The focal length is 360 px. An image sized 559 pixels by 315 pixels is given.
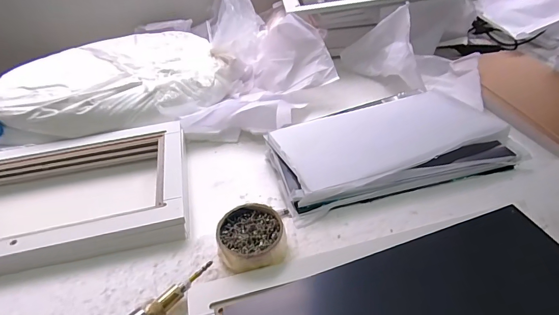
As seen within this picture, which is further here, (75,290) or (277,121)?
(277,121)

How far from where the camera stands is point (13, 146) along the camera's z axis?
64.9 centimetres

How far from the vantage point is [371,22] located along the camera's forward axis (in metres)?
0.905

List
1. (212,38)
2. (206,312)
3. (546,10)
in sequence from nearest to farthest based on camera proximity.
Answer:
(206,312), (212,38), (546,10)

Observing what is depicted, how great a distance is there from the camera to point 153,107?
68.9 cm

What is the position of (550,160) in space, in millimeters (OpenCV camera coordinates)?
(456, 6, 600)

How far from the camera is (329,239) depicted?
47.4 cm

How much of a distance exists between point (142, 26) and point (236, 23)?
0.423 metres

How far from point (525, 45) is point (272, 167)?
912 mm

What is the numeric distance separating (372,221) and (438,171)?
0.475ft

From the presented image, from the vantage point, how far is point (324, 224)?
0.493 m

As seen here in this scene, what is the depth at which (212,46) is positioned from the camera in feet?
2.835

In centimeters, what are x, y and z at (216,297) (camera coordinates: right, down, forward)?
(-7.1, 15.8, 40.1)

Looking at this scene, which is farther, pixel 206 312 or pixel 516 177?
pixel 516 177

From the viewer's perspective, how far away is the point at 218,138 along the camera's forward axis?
27.66 inches

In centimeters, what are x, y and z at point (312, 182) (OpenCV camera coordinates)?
(4.7, 3.5, 50.9)

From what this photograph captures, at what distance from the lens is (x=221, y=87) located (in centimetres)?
79.7

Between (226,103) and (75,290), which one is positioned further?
(226,103)

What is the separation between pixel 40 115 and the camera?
2.084 feet

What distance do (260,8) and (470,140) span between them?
2.851ft

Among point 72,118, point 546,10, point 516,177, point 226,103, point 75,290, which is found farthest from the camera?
point 546,10

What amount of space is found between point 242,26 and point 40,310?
2.057ft

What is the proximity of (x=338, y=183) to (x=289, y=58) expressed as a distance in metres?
0.405
